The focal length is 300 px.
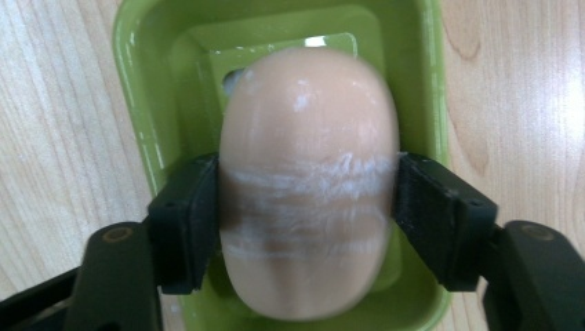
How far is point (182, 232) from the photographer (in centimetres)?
6.2

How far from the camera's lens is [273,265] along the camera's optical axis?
0.08 metres

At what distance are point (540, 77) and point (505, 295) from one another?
0.390 feet

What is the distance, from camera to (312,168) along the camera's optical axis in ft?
0.23

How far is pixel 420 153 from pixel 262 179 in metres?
0.06

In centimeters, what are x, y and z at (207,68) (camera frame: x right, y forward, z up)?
(-2.9, 10.4, 3.4)

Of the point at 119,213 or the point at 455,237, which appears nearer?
the point at 455,237

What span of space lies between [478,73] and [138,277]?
0.15 meters

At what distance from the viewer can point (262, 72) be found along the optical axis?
72 millimetres

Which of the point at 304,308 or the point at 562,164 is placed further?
the point at 562,164

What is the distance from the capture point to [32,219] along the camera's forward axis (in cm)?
11.8

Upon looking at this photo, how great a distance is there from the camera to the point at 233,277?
84 mm

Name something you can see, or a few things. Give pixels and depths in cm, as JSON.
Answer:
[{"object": "beige soap bar", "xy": [309, 171], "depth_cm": 7.1}, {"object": "green soap dish", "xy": [138, 68], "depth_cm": 8.1}]

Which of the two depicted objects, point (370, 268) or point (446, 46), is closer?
point (370, 268)

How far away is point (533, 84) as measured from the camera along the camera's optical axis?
5.26 inches

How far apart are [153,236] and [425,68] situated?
0.09m

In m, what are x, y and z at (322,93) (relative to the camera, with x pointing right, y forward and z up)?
(0.007, 0.070, 0.017)

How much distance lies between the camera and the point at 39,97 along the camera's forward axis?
112 mm
